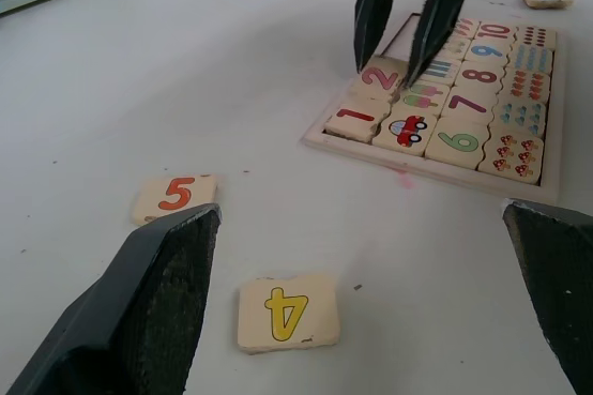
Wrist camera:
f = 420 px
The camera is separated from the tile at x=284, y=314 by six inches.
